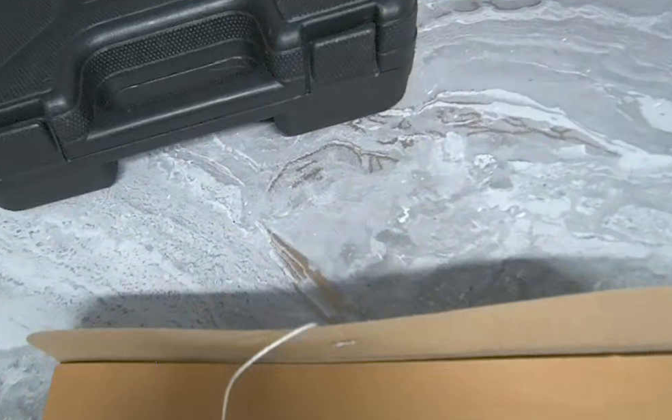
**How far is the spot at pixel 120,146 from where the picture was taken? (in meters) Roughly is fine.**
0.20 m

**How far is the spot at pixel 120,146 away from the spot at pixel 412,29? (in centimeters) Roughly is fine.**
14 cm

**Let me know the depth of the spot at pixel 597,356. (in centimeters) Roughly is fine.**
19 cm

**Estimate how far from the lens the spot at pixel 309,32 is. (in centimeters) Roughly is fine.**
20 cm

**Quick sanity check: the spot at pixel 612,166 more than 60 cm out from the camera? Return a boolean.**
false

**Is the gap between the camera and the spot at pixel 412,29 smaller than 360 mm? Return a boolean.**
true

